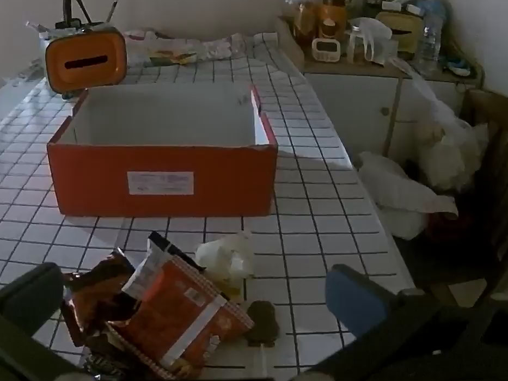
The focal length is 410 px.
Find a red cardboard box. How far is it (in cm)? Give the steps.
Position in the image: (166, 149)
Edge pixels: (47, 150), (277, 149)
Size in pixels = √((277 − 47)² + (150 − 149)²) = 230 px
Actual size ≈ 27.2 cm
Depth = focal length × actual size ÷ size in pixels = 410 × 27.2 ÷ 230 = 48.5 cm
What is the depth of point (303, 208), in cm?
53.4
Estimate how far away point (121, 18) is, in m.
1.235
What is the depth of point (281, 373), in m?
0.326
